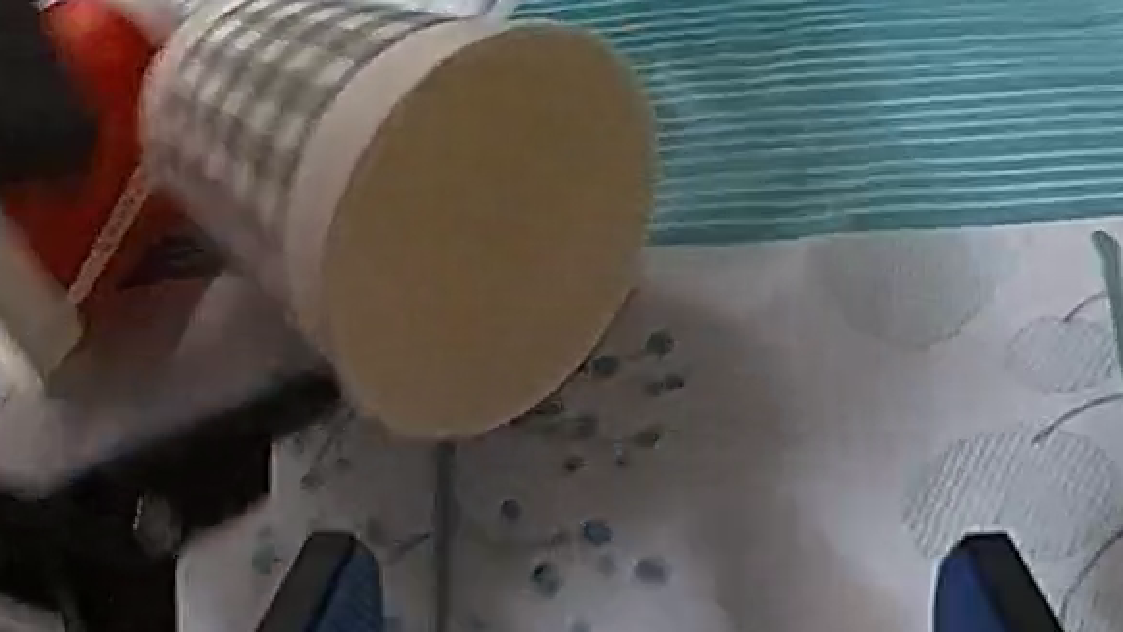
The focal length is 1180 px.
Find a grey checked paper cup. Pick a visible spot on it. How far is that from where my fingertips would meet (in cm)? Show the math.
Where the fingertips would meet: at (666, 571), depth ≈ 12.9 cm
Grey checked paper cup: at (434, 185), depth ≈ 17.9 cm
Forward = object depth - fingertip depth = 17.9 - 12.9 = 5.0 cm
Right of the fingertips ≈ -3.5 cm
Down from the fingertips ≈ -4.6 cm
Total distance = √(forward² + right² + down²) = √(5.0² + (-3.5)² + (-4.6)²) = 7.6 cm
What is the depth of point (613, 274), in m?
0.212
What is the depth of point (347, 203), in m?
0.170
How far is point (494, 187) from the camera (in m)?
0.187
